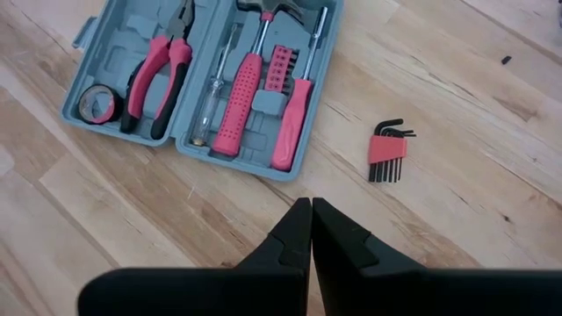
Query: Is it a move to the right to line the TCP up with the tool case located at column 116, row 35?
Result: Nope.
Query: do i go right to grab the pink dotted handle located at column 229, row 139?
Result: Nope.
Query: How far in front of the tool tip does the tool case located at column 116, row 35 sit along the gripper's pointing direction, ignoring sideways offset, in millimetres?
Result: 250mm.
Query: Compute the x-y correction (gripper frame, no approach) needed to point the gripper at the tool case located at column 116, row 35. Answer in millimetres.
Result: 199mm left, 75mm up.
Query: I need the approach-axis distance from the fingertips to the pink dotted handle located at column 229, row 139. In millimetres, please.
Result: 163mm.
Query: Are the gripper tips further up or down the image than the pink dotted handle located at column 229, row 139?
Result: Down.
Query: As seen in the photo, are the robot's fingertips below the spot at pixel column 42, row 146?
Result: Yep.
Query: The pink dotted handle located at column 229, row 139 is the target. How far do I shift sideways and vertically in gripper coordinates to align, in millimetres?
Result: 62mm left, 21mm down.
